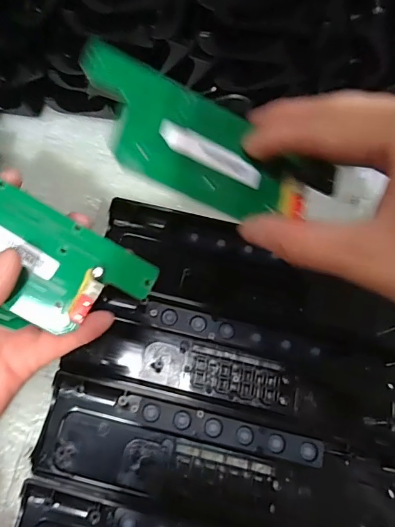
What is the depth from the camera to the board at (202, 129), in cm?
19.8
